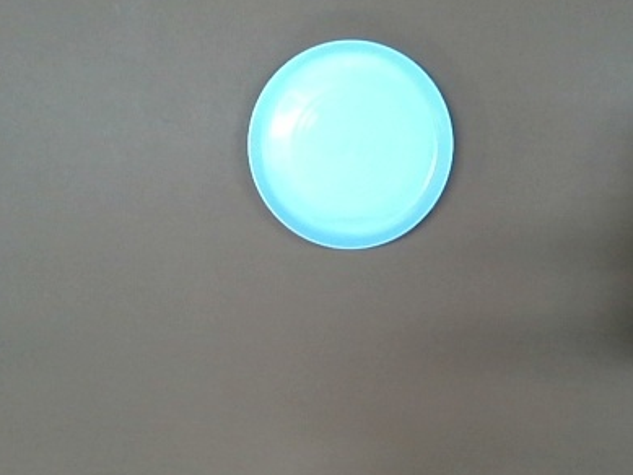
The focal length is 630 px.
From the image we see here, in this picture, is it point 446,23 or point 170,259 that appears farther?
point 170,259

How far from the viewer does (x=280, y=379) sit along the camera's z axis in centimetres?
62.4

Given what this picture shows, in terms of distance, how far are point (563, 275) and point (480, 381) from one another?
13.0 centimetres

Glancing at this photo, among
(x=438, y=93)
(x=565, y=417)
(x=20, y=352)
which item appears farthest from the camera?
(x=20, y=352)

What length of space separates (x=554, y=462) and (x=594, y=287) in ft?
0.600

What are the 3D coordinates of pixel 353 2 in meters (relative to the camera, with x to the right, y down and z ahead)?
(0.034, -0.210, 0.579)

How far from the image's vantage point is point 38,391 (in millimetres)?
650

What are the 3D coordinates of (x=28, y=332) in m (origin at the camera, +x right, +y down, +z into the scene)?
(-0.288, 0.096, 0.644)

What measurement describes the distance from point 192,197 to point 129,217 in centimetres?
6.5

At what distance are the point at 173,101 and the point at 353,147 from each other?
174 millimetres

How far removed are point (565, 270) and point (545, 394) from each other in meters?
0.124

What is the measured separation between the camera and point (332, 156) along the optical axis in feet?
1.931

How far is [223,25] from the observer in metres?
0.593

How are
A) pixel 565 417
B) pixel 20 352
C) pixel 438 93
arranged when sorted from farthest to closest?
pixel 20 352 > pixel 565 417 > pixel 438 93

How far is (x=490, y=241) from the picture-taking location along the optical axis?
0.590m

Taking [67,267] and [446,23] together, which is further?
[67,267]

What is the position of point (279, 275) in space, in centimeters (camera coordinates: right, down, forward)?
(-3.5, 3.8, 61.3)

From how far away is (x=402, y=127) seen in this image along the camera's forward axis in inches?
22.78

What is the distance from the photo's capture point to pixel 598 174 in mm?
573

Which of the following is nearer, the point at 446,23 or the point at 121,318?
the point at 446,23

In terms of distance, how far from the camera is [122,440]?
647 millimetres

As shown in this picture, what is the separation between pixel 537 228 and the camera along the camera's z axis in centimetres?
58.4

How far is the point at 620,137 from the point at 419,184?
0.190 meters
